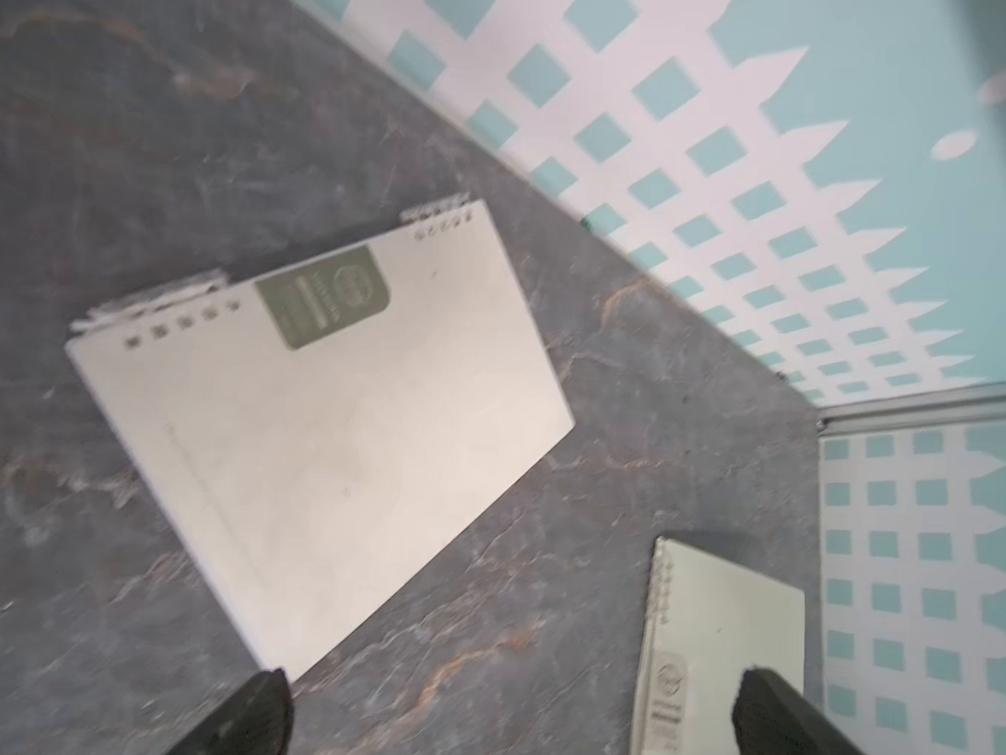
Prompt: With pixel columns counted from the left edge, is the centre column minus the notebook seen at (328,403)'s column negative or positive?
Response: positive

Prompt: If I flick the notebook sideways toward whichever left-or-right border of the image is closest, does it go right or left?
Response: left

